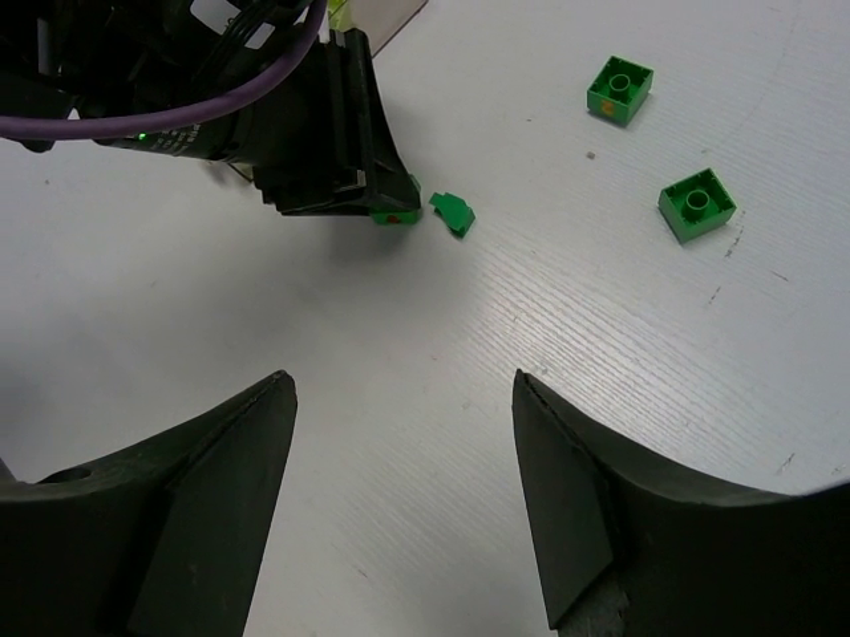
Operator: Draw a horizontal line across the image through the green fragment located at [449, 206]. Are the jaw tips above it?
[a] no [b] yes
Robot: a
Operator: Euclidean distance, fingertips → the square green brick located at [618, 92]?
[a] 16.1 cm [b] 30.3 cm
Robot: b
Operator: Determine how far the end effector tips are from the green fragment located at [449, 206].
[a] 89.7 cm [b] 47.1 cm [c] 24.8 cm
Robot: c
